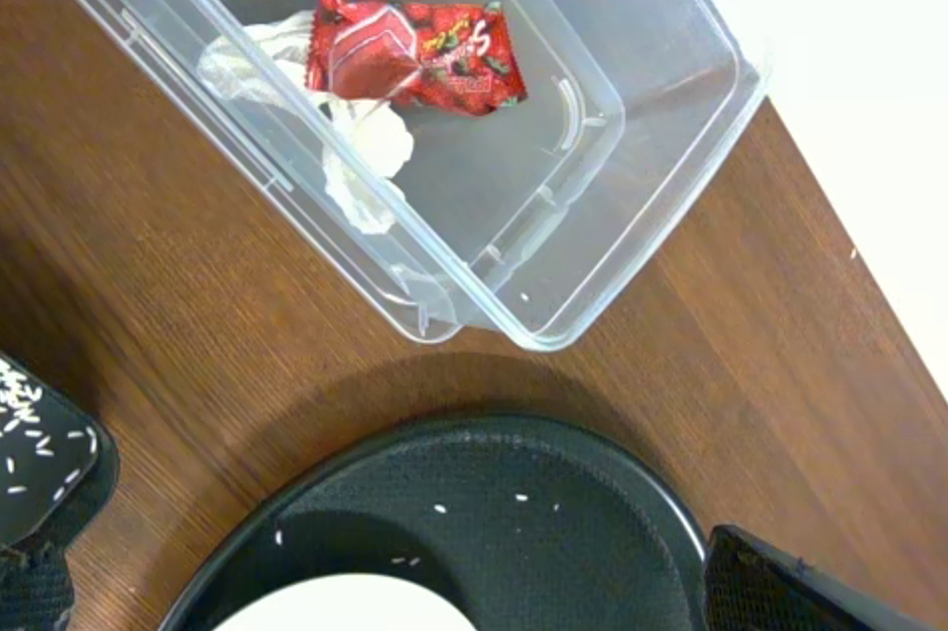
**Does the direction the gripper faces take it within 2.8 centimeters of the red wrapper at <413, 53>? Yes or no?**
no

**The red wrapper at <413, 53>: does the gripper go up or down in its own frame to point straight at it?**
It's up.

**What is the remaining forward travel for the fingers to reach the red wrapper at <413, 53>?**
I'd say 25.9 centimeters.

